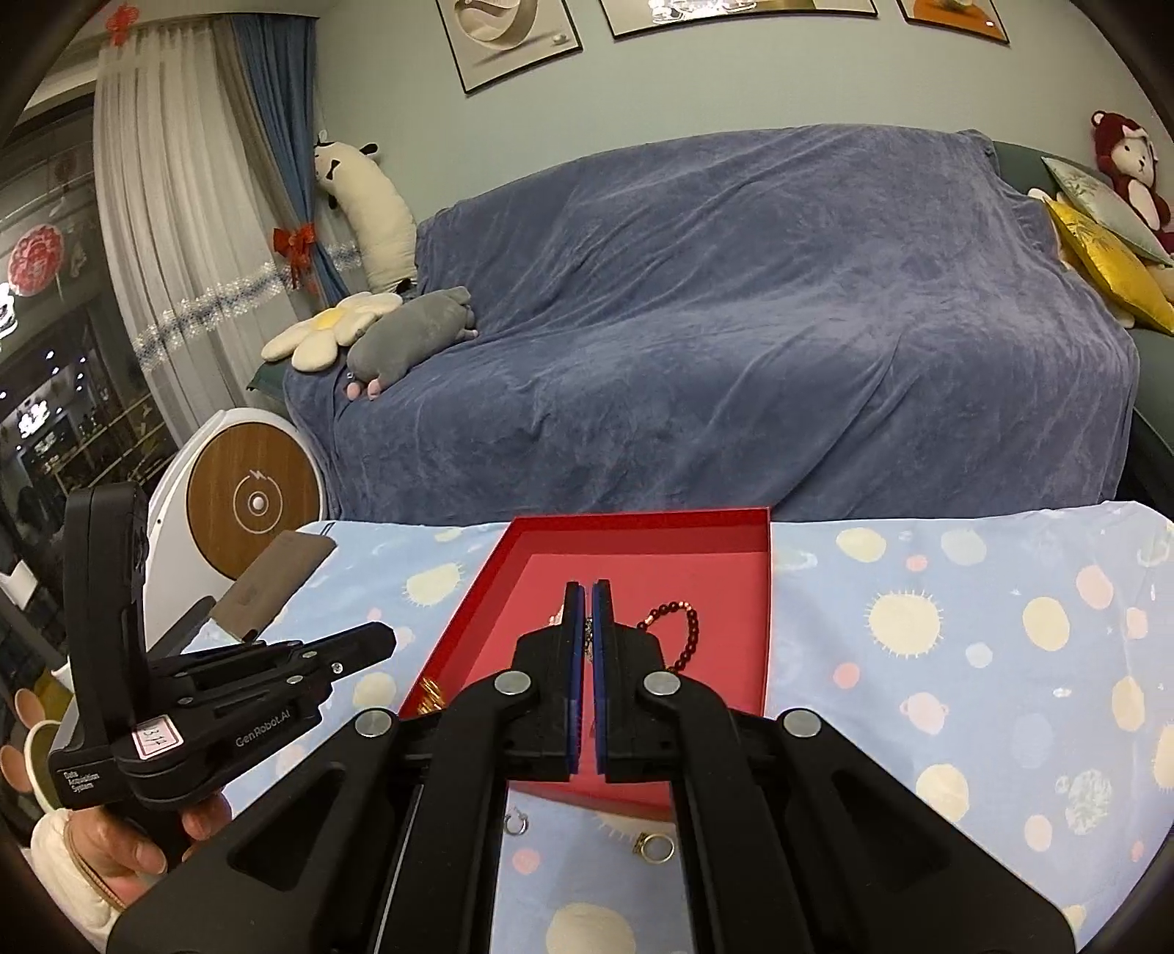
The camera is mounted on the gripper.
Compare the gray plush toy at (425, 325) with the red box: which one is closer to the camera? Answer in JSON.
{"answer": "red box"}
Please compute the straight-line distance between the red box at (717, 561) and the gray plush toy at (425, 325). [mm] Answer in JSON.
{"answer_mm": 1148}
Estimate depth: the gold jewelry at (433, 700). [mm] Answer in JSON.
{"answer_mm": 302}
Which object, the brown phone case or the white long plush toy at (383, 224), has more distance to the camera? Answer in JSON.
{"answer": "white long plush toy"}
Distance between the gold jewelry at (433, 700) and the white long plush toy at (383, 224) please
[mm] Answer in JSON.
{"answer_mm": 1871}
